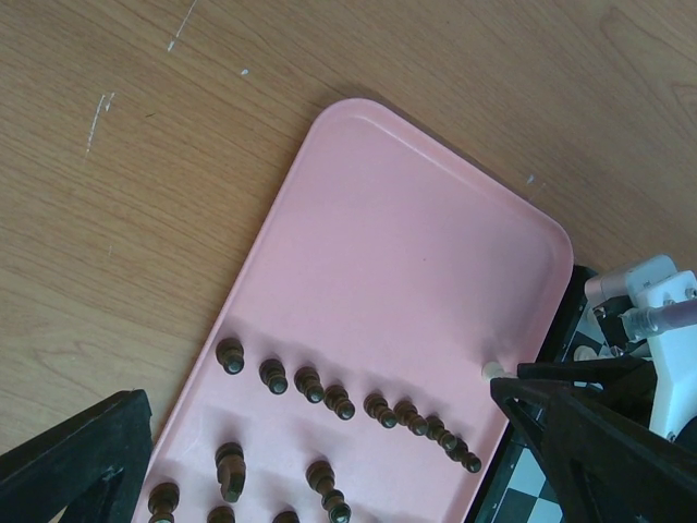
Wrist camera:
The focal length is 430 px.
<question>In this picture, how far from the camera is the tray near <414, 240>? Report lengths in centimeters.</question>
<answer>28.4</answer>
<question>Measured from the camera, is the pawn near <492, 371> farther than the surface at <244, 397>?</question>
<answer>yep</answer>
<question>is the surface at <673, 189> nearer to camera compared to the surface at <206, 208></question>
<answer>nope</answer>
